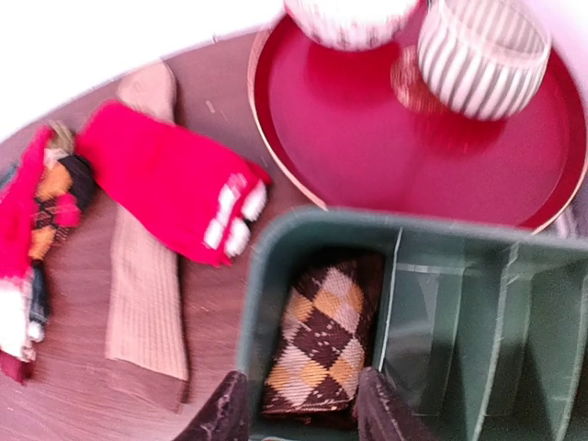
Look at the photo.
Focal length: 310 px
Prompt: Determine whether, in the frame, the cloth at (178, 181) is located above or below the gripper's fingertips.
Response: above

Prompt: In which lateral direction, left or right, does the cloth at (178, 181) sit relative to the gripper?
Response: left

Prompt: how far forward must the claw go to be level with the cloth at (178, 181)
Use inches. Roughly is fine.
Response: 6in

